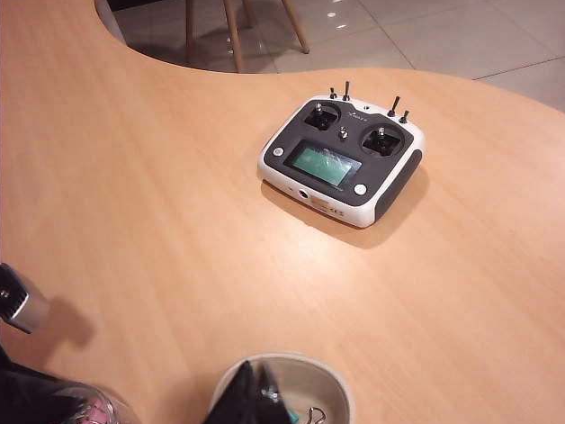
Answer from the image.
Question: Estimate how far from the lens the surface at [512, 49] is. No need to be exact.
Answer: 189 centimeters

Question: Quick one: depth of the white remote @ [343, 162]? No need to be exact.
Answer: 47 centimeters

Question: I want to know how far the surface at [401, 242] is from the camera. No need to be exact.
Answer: 45 centimeters

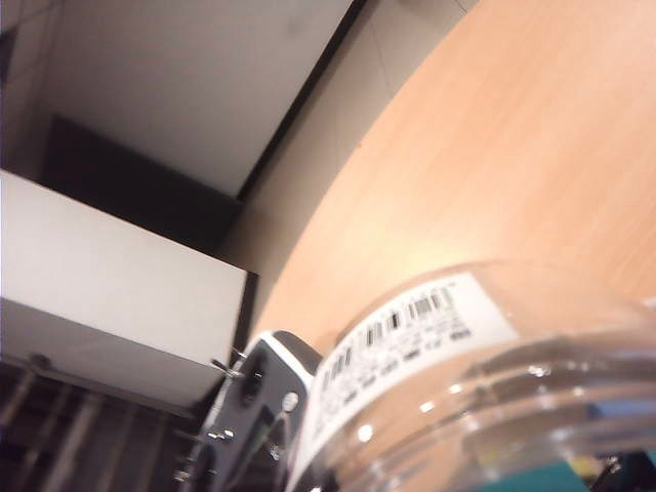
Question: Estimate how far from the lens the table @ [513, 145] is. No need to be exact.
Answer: 30 centimeters

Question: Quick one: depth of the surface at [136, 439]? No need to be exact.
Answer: 292 centimeters

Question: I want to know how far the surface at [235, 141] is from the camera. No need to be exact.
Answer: 486 centimeters

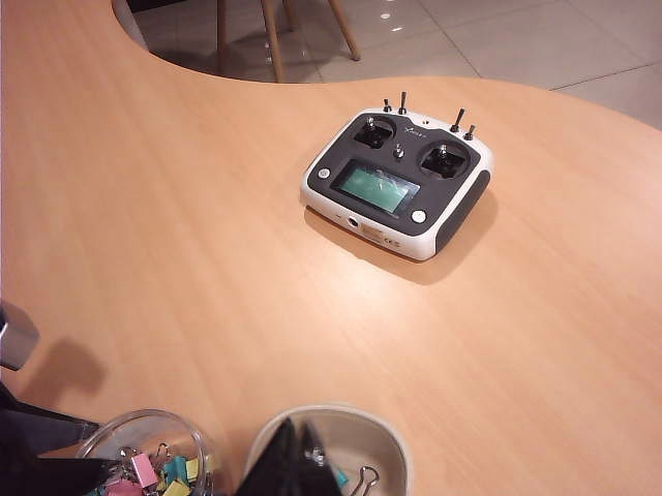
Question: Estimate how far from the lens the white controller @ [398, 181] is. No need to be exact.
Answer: 48 centimeters

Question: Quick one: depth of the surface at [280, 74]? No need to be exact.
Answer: 194 centimeters

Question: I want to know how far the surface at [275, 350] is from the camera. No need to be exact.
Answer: 43 centimeters

